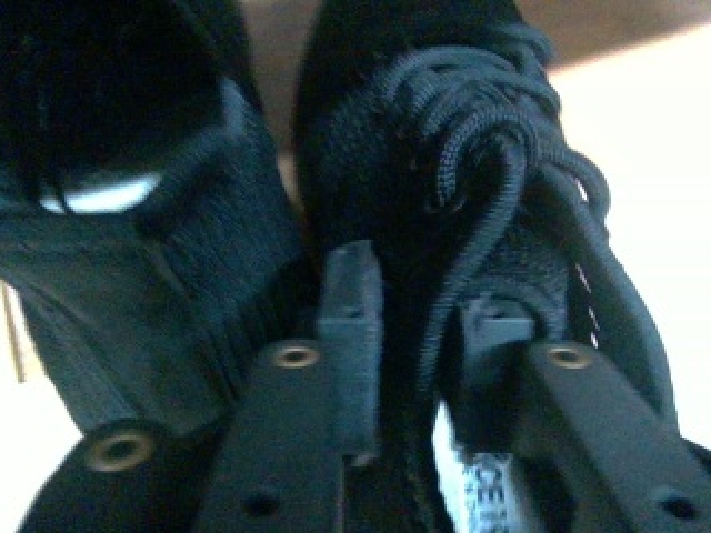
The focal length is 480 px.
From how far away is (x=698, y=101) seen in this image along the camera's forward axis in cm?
24.0

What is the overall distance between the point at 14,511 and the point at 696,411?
0.820 feet

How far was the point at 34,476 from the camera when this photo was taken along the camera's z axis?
163mm

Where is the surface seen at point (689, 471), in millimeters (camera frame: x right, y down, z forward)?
(36, 22, 52)

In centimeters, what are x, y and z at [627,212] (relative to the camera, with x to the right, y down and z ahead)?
(12.3, -2.5, 21.6)

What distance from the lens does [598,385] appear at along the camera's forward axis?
2.62 inches

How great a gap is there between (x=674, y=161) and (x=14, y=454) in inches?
11.77

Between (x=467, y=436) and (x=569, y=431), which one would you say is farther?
(x=467, y=436)

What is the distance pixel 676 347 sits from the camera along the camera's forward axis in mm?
196

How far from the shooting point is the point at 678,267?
20.9cm

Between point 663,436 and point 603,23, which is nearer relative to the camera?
point 663,436

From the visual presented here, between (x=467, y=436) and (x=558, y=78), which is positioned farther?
(x=558, y=78)

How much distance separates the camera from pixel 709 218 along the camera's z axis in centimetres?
21.8

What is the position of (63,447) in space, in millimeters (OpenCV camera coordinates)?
(-102, 63, 167)

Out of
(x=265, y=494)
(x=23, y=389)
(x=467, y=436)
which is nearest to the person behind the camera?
(x=265, y=494)

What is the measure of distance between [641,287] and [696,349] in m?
0.032

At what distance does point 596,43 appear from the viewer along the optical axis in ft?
0.817

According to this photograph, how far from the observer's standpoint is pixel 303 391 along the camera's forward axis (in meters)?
0.066

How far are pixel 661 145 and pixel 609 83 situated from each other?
0.132 feet

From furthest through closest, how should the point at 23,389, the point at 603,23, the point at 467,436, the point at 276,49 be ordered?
the point at 603,23 → the point at 276,49 → the point at 23,389 → the point at 467,436

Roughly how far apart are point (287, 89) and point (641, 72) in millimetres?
180

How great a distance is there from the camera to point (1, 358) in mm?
168

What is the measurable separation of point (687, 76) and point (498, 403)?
250 mm
